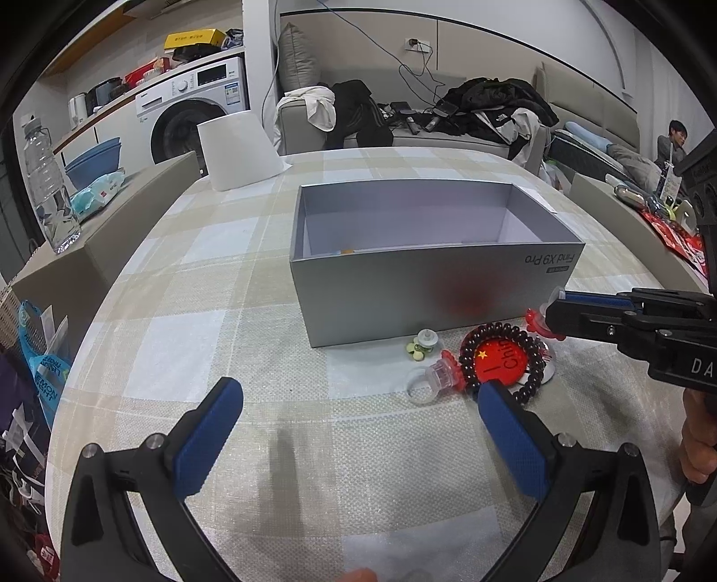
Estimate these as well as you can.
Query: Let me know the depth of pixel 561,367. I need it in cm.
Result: 14.2cm
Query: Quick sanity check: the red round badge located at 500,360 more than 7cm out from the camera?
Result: yes
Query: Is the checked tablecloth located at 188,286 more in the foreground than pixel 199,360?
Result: no
